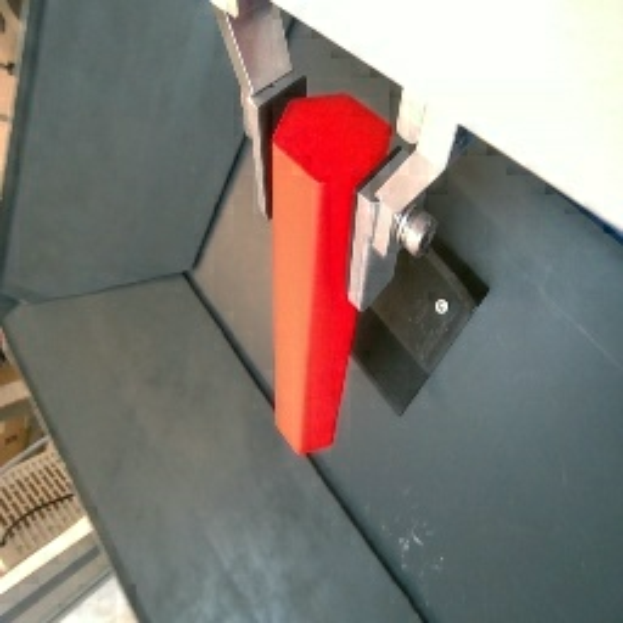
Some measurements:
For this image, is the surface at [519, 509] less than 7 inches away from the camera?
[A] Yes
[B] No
B
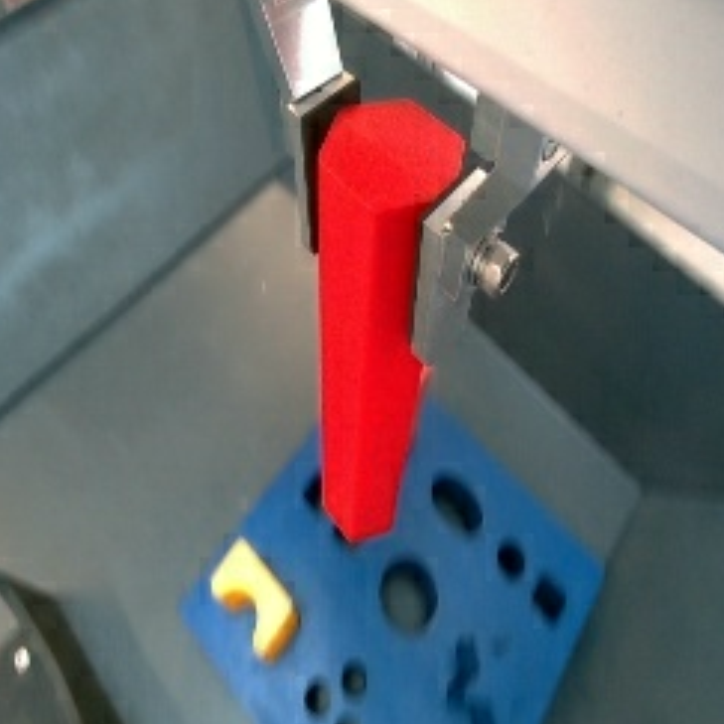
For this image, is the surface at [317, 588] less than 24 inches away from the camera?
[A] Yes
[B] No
A
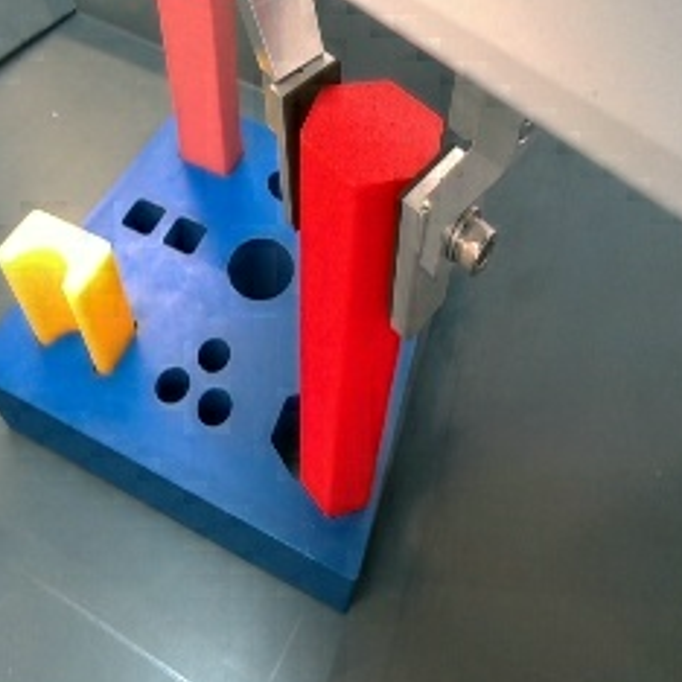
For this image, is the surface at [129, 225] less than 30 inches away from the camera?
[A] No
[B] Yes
B
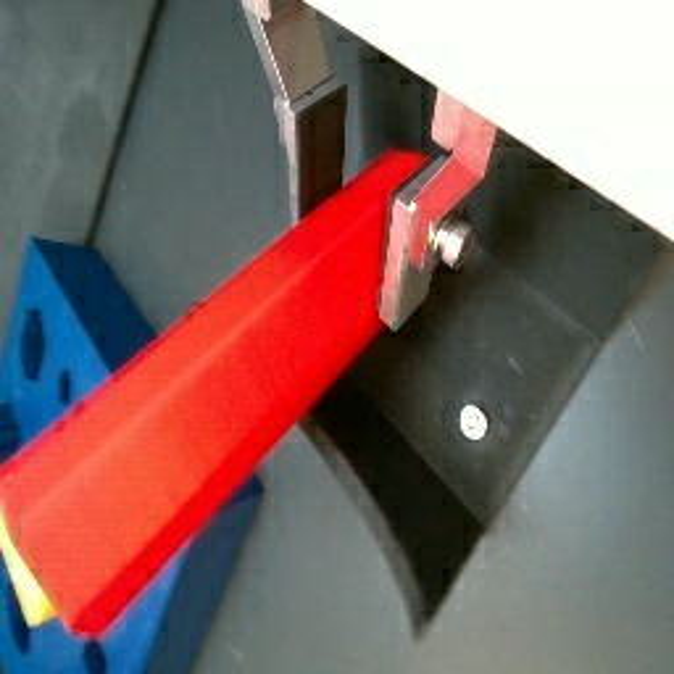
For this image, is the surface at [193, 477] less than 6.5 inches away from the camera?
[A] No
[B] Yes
B
